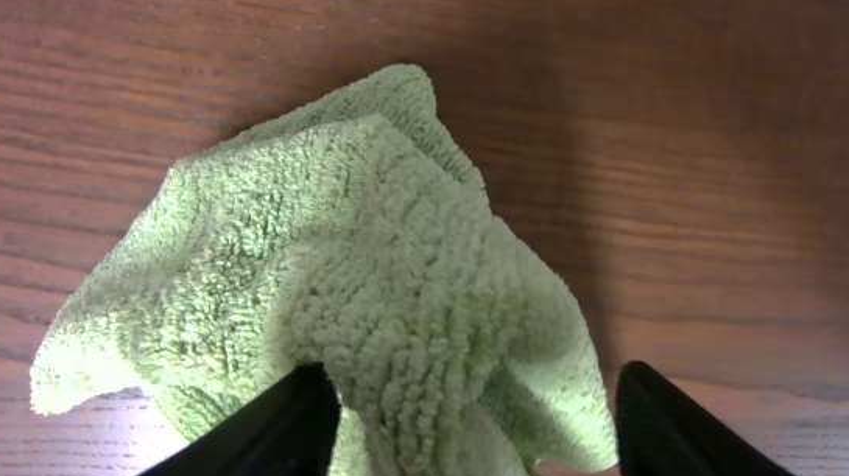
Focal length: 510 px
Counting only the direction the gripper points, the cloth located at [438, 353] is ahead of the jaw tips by 0.7 cm.
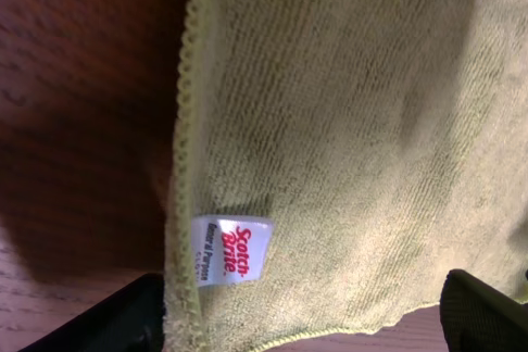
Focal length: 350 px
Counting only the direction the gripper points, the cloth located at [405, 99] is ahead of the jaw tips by 5.3 cm.
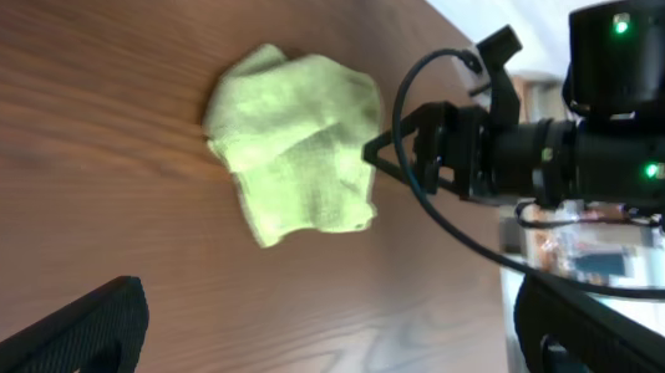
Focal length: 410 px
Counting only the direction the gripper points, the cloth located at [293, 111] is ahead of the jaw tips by 25.5 cm.
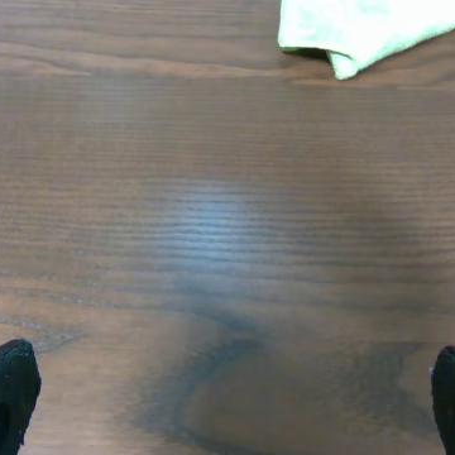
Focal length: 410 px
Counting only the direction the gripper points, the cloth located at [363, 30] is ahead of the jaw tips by 24.5 cm.
